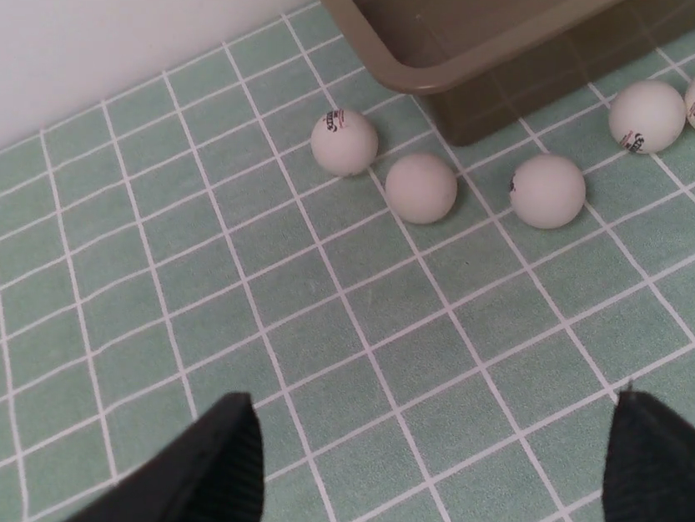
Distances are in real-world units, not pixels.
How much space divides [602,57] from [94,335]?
331 millimetres

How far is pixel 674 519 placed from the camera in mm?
87

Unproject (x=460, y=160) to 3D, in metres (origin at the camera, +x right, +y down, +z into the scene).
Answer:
(0.067, -0.059, 0.441)

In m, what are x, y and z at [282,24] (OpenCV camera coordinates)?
(-0.046, -0.170, 0.548)

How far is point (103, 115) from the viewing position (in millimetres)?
545

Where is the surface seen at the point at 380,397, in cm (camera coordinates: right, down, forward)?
(1.7, 6.8, 37.5)

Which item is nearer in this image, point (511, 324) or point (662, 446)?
point (662, 446)

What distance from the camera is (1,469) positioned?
0.413 m

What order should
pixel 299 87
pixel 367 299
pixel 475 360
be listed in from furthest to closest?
pixel 299 87 → pixel 367 299 → pixel 475 360

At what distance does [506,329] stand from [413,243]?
7.6 centimetres

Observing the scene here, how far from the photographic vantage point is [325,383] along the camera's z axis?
0.388 m

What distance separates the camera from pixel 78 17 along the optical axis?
0.511 metres

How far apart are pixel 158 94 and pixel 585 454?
37.7 centimetres

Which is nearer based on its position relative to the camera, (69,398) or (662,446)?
(662,446)

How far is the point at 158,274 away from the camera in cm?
45.6

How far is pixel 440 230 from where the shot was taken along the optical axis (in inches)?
16.49

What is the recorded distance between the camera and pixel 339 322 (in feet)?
1.327

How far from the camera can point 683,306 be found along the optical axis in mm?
356

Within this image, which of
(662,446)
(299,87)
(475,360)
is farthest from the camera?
(299,87)

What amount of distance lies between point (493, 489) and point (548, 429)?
0.038 meters

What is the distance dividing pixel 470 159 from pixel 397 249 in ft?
0.237

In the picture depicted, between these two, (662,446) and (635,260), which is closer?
(662,446)

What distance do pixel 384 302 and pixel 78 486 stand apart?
0.589 ft
